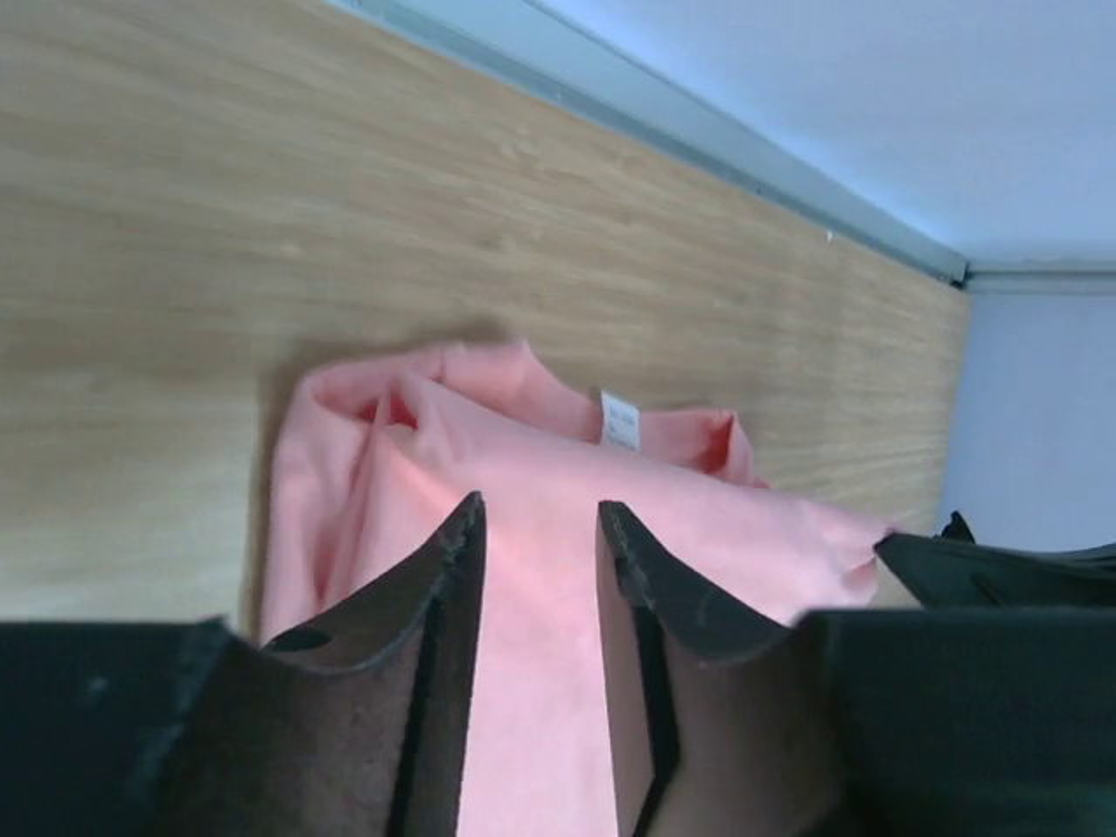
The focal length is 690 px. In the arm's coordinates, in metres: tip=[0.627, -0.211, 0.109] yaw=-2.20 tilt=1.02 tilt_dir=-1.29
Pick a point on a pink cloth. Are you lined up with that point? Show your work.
Pink cloth: at (389, 440)
Where the gripper would land if lowered straight down: (381, 463)
Error right in the picture ≈ 0.004 m
Error up in the picture ≈ 0.007 m
Picture right, in the arm's axes = (cos(yaw), sin(yaw)) = (cos(-2.20), sin(-2.20)) = (-0.589, -0.808)
Picture up, in the arm's axes = (-sin(yaw), cos(yaw)) = (0.808, -0.589)
Move = error right · picture right + error up · picture up = 0.004 · (-0.589, -0.808) + 0.007 · (0.808, -0.589) = (0.003, -0.007) m
New position = tip + move = (0.627, -0.211) + (0.003, -0.007) = (0.630, -0.218) m
Length of the move = √(0.003² + (-0.007)²) = 0.008 m
Lined up (within 0.02 m)? 0.008 < 0.02, so yes
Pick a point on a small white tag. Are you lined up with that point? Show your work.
Small white tag: at (621, 417)
Where the gripper would land if lowered straight down: (381, 463)
Error right in the picture ≈ 0.126 m
Error up in the picture ≈ 0.000 m
Picture right, in the arm's axes = (cos(yaw), sin(yaw)) = (cos(-2.20), sin(-2.20)) = (-0.589, -0.808)
Picture up, in the arm's axes = (-sin(yaw), cos(yaw)) = (0.808, -0.589)
Move = error right · picture right + error up · picture up = 0.126 · (-0.589, -0.808) + 0.000 · (0.808, -0.589) = (-0.074, -0.102) m
New position = tip + move = (0.627, -0.211) + (-0.074, -0.102) = (0.553, -0.313) m
Length of the move = √((-0.074)² + (-0.102)²) = 0.126 m
Lined up (within 0.02 m)? 0.126 ≥ 0.02, so no
